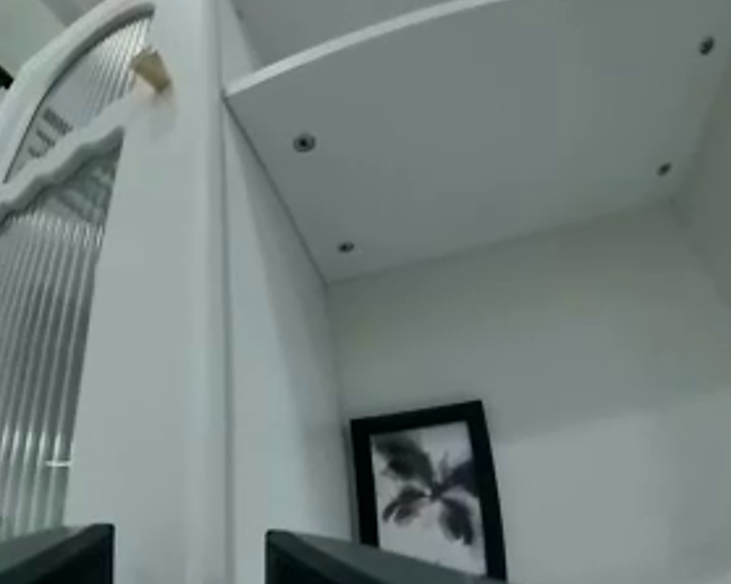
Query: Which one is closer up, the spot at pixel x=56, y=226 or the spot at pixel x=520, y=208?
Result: The spot at pixel x=56, y=226.
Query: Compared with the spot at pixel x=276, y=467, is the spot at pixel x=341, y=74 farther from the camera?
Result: Yes.
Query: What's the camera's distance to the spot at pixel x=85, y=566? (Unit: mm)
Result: 58 millimetres.
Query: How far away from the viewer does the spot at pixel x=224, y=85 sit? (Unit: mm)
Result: 238 millimetres.
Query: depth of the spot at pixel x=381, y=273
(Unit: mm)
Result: 422 millimetres.
